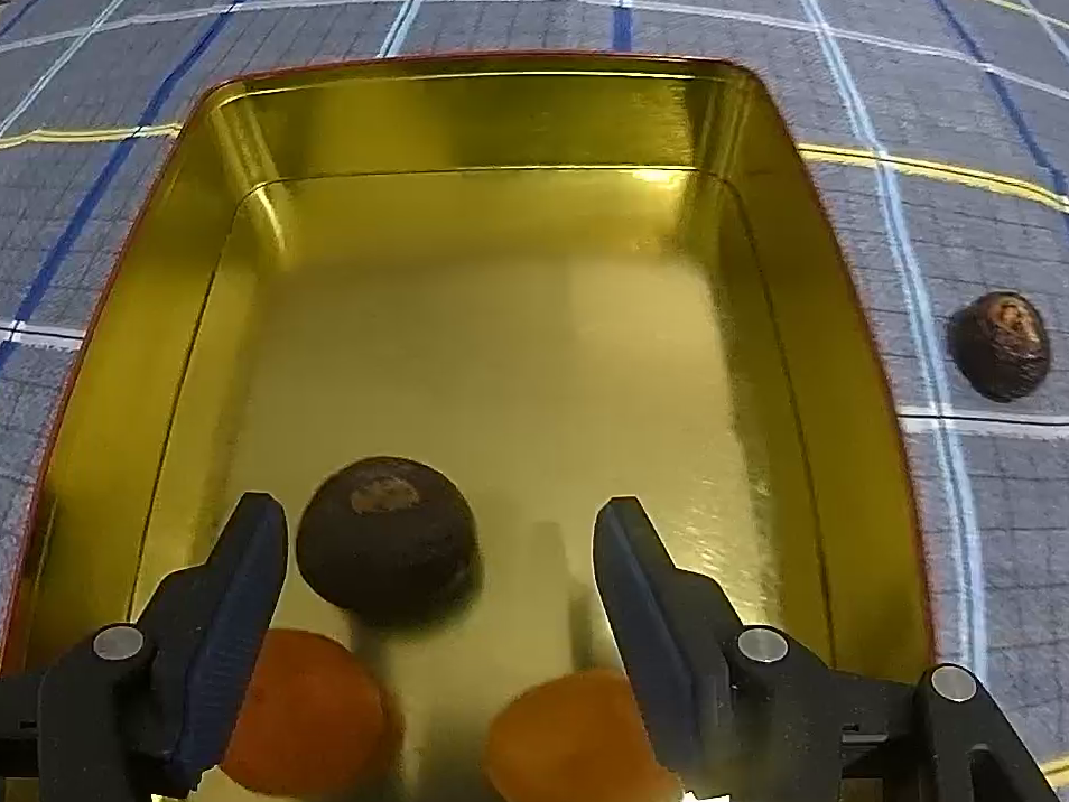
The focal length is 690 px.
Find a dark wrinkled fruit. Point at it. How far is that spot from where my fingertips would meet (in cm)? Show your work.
Where the fingertips would meet: at (433, 507), depth: about 13.1 cm
Dark wrinkled fruit: at (387, 540), depth: about 14.0 cm
Ahead = object depth - fingertip depth = 14.0 - 13.1 = 0.9 cm
Right of the fingertips: about -1.0 cm
Down from the fingertips: about 1.0 cm
Distance = sqrt(ahead^2 + right^2 + down^2) = sqrt(0.9^2 + (-1.0)^2 + 1.0^2) = 1.7 cm
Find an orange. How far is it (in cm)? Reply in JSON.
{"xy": [312, 714], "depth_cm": 11.6}
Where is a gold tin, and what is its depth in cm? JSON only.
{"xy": [827, 288], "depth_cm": 14.8}
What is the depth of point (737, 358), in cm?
18.4
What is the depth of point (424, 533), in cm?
14.1
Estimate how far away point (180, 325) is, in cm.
19.6
